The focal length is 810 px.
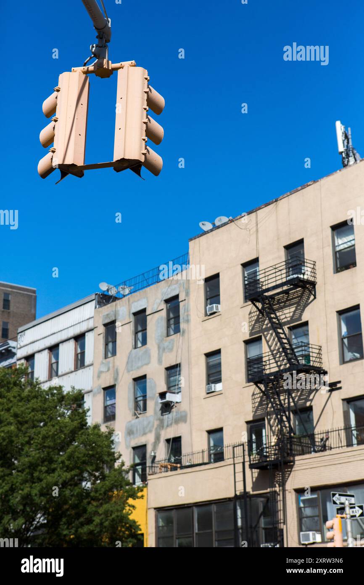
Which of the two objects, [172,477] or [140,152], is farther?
[172,477]

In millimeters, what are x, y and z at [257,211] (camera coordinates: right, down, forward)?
(3487, -3699, 37000)

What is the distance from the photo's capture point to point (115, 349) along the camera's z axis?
43.5 metres

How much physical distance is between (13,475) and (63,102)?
2744cm

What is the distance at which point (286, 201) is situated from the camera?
117ft

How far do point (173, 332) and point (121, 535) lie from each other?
1071 cm

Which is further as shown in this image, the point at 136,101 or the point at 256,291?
the point at 256,291

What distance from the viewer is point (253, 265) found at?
36906 mm

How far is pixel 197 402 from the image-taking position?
122ft

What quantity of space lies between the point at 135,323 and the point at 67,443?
1053 centimetres

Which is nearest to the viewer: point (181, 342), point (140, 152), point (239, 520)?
point (140, 152)

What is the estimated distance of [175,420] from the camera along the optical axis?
38.3 meters

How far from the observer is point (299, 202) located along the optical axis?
3509cm

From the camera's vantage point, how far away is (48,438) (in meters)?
32.5

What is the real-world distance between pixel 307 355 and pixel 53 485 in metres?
11.2

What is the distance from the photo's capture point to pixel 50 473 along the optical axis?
31750 mm

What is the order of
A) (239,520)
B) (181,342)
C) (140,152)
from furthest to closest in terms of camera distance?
(181,342), (239,520), (140,152)

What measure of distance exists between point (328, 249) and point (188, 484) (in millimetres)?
11648

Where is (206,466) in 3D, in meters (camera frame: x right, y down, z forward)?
(1.04, 7.37, 34.06)

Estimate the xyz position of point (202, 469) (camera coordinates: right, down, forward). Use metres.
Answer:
(0.88, 7.50, 34.16)

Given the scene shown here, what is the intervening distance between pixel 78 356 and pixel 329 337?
1826cm

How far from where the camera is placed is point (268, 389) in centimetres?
3334

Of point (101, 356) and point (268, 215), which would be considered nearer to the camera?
point (268, 215)
